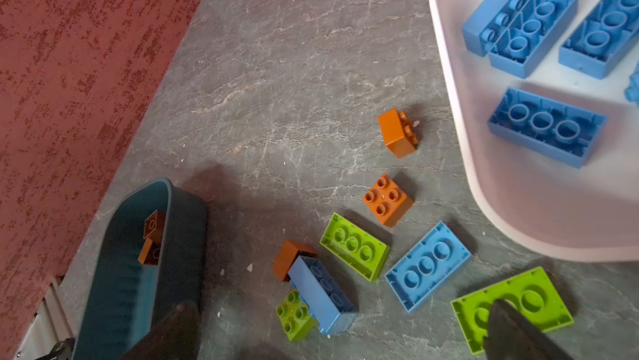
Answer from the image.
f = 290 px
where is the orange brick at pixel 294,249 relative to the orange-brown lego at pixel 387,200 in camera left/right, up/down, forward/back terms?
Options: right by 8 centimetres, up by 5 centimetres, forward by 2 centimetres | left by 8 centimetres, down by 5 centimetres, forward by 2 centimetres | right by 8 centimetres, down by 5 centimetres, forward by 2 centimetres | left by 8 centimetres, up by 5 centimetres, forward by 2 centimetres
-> left by 8 centimetres, down by 5 centimetres, forward by 2 centimetres
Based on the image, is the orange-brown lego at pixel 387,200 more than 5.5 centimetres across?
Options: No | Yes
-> No
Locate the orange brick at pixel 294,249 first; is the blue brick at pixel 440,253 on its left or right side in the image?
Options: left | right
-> right
